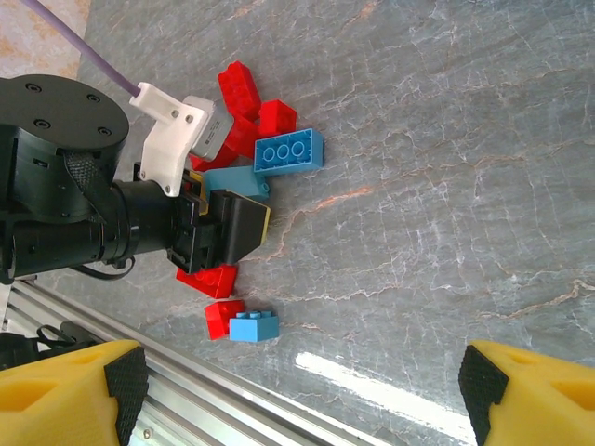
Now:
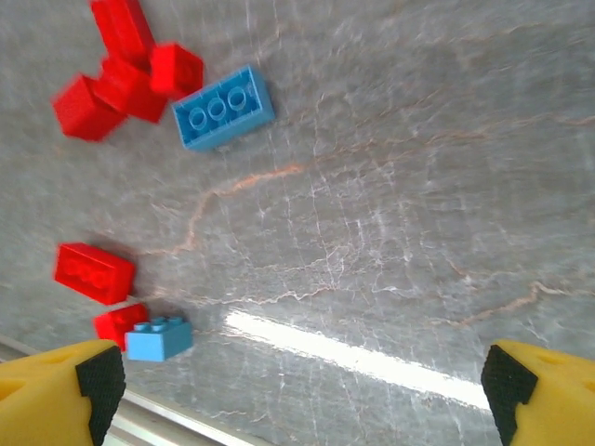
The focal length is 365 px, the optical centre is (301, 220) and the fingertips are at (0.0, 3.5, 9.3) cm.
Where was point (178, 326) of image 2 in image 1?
[268, 317]
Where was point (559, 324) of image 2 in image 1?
out of view
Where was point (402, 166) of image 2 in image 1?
[454, 185]
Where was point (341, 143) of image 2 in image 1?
[404, 169]
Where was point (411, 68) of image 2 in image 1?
[460, 108]
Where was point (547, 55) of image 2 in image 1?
[574, 92]
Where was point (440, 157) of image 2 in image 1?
[486, 177]
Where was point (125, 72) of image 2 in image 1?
[239, 123]
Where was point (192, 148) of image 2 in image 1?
[284, 177]
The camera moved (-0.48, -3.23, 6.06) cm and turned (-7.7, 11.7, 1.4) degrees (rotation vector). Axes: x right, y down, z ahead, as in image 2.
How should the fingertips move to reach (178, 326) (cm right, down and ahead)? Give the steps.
Match in image 1: (268, 317)
Lens distortion: small
Without the rotation = (268, 317) rotated by (7.7, -11.7, -1.4) degrees = (194, 270)
Parallax in y = 270 - 326 = -56 px
Pixels from centre = 270 - 220 = 50 px
Depth = (focal length × move down - pixels from centre × move ahead) / parallax = (365 × (-3.23) - 50 × 6.06) / (-56) = (-1178.95 - 303) / (-56) = -1481.95 / (-56) = 26.5 cm
Right of the camera ≈ -9.0 cm
Down from the camera ≈ 7.8 cm
From the fingertips = (right, down, depth) - fingertips = (-9.0, 7.8, 26.5) - (0.0, 3.5, 9.3) = (-9.0, 4.3, 17.2) cm
Would the fingertips close on that exact spot? no
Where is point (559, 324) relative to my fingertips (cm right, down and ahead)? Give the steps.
Match in image 1: out of view, so can't triangulate
Estimated depth ≈ 19.1 cm
Right of the camera ≈ 13.7 cm
Down from the camera ≈ 5.6 cm
From the fingertips = (right, down, depth) - fingertips = (13.7, 5.6, 19.1) - (0.0, 3.5, 9.3) = (13.7, 2.1, 9.8) cm
Would the fingertips close on that exact spot? no
